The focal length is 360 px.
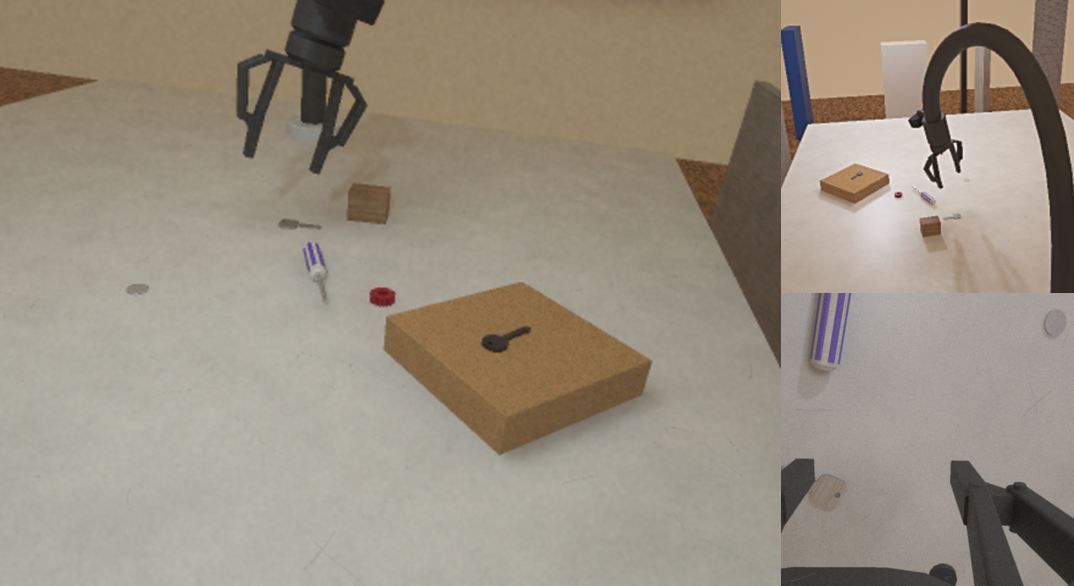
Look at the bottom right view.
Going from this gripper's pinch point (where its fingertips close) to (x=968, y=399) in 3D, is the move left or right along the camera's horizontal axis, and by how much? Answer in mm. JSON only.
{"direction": "right", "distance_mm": 51}

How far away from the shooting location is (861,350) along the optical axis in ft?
0.750

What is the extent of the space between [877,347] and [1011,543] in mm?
201

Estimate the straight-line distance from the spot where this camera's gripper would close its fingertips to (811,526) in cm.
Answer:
11.3

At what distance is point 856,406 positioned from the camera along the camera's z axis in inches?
9.30

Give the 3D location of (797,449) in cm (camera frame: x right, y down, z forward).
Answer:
(-8.5, 0.6, 23.0)

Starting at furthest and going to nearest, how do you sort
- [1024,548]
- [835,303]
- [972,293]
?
[1024,548]
[972,293]
[835,303]

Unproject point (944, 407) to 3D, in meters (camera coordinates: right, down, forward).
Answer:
(0.012, -0.023, 0.258)

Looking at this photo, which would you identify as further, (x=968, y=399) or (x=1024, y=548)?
(x=1024, y=548)

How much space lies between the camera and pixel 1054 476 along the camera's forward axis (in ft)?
1.014

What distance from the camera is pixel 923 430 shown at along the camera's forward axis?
257 mm

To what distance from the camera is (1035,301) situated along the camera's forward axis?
0.262 meters

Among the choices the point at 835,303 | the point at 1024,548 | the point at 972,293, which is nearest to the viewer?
the point at 835,303

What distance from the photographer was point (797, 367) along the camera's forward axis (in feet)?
0.715

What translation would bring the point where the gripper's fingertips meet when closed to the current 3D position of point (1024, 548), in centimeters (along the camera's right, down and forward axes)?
(10.6, 8.2, 15.5)

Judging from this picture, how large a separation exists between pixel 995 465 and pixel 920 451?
0.214 ft

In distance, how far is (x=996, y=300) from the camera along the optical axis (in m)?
0.251

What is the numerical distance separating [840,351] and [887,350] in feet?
0.111

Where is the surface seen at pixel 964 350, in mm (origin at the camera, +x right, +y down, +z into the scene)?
(26, -63, 252)

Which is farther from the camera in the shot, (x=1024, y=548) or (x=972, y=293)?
(x=1024, y=548)

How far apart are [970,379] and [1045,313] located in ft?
0.250

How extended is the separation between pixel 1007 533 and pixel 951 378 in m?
0.144

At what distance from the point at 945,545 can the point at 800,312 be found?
0.663ft

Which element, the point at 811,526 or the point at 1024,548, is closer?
the point at 811,526

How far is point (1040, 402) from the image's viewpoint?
285 millimetres

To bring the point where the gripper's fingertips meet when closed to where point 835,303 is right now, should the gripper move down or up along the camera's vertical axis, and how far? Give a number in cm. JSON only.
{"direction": "up", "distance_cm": 9.2}

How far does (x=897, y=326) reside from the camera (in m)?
0.233
